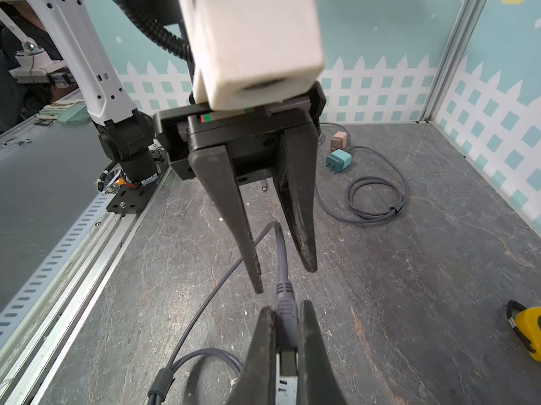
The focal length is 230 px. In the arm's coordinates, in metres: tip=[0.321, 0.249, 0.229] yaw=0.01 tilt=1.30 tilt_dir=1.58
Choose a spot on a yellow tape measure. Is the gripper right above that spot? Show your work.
Yellow tape measure: at (539, 331)
Spot straight below the gripper: (282, 325)
Gap right in the image ≈ 0.300 m
Gap up in the image ≈ 0.063 m (measured in the arm's xy plane; from this camera angle, the point appears below the landing spot)
Image right, in the arm's axes = (cos(yaw), sin(yaw)) = (cos(0.01), sin(0.01)) = (1.000, 0.010)
Image up, in the arm's axes = (-sin(yaw), cos(yaw)) = (-0.010, 1.000)
Move = gap right × image right + gap up × image up = 0.300 × (1.000, 0.010) + 0.063 × (-0.010, 1.000) = (0.299, 0.066) m
Target = tip + move = (0.321, 0.249) + (0.299, 0.066) = (0.620, 0.315) m
Length of the move = √(0.299² + 0.066²) = 0.306 m
Lined up (within 0.02 m)? 0.306 ≥ 0.02, so no
